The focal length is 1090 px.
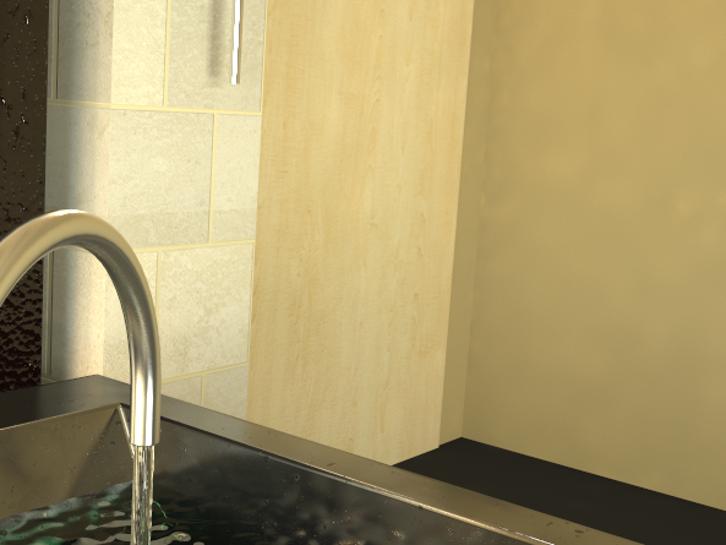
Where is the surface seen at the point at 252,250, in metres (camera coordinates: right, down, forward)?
(-0.27, -0.05, 2.67)

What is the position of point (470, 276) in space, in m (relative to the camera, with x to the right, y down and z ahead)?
(0.41, 0.01, 4.16)

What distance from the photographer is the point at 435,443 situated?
162 inches

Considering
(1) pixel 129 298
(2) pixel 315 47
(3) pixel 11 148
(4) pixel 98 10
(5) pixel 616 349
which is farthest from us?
(5) pixel 616 349

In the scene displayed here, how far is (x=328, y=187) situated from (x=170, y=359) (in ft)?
3.45

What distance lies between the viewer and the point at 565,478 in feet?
12.7

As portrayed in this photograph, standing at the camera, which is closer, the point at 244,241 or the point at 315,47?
the point at 244,241

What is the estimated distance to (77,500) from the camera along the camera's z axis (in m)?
1.69

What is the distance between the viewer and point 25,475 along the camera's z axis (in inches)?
64.9

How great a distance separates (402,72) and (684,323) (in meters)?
1.28

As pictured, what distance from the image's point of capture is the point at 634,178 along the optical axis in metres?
3.76

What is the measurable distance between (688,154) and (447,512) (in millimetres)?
2509

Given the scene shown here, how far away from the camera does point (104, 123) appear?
2271 mm

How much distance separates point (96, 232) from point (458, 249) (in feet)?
11.5

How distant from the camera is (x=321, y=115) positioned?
3301mm

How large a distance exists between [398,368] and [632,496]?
0.92 metres

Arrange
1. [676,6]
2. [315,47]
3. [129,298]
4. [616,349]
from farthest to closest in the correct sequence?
[616,349]
[676,6]
[315,47]
[129,298]

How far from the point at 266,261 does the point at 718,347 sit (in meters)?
1.56

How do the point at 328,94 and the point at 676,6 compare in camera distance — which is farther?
the point at 676,6

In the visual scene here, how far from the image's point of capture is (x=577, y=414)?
3964 millimetres

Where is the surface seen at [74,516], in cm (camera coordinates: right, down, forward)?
(-43, 36, 163)

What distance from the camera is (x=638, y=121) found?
3730 millimetres

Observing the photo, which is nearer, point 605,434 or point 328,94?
point 328,94
